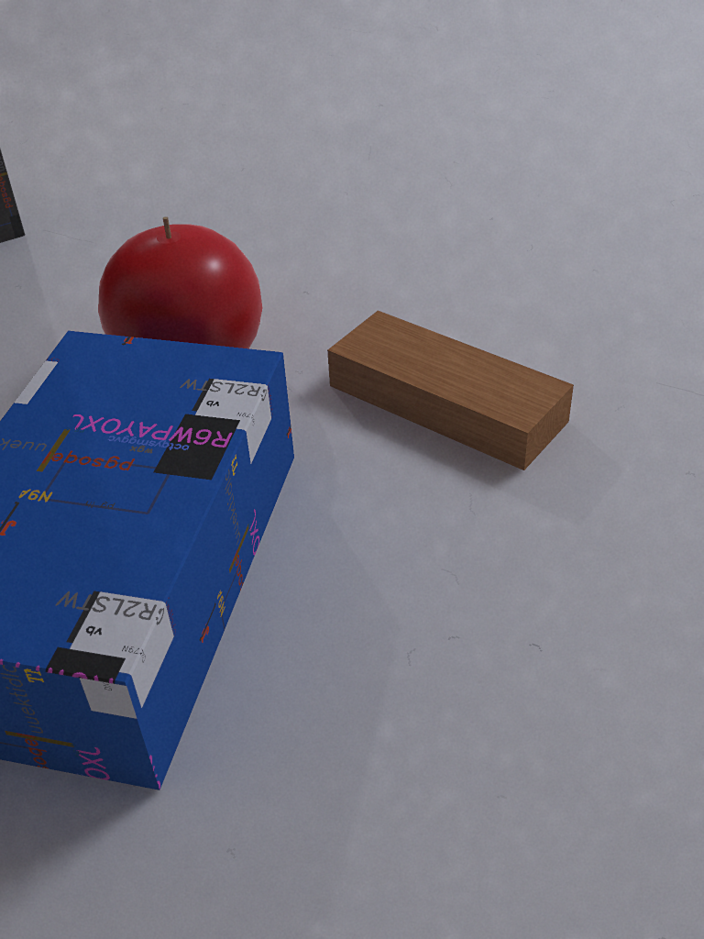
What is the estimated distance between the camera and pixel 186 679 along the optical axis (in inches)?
14.21

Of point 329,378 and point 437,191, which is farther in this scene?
point 437,191

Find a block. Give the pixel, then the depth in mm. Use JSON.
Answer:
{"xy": [451, 388], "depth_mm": 472}

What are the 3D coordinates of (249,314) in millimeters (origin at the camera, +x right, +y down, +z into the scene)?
(-49, -75, 491)

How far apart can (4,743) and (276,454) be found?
161 millimetres

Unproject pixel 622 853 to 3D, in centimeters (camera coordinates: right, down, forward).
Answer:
(8.7, 12.3, 32.5)

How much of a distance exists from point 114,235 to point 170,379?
25.4cm

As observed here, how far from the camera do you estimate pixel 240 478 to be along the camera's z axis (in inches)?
15.55

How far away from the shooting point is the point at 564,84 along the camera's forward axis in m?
0.784

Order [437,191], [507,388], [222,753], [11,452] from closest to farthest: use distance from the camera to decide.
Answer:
1. [222,753]
2. [11,452]
3. [507,388]
4. [437,191]

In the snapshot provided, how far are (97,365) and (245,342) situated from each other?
8.9 centimetres

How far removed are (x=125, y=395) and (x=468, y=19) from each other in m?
0.640

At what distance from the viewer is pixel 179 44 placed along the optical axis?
0.885m

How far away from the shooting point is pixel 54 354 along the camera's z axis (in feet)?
1.436

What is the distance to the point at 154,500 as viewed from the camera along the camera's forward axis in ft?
1.204

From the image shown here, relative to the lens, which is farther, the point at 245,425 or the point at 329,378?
the point at 329,378

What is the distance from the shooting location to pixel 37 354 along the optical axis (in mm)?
545

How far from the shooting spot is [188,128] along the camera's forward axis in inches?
29.63
